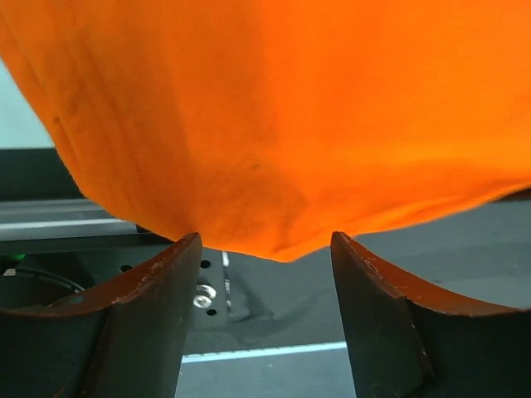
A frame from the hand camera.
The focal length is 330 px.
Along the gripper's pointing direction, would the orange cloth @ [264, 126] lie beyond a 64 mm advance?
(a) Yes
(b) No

(b)

